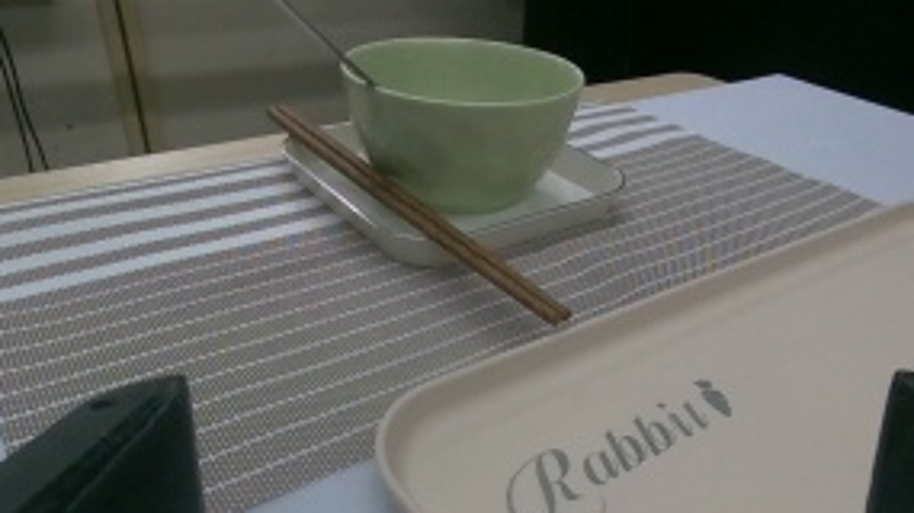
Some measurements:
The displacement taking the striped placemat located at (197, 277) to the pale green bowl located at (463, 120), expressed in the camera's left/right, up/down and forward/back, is 11.6 centimetres to the right, 6.8 centimetres up and 0.1 centimetres forward.
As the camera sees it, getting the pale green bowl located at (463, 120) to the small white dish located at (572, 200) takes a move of 5.9 centimetres to the right, 1.9 centimetres down and 7.4 centimetres forward.
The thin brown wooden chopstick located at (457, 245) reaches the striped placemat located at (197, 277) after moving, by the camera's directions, 11.3 centimetres to the left, 1.3 centimetres down and 0.7 centimetres forward.
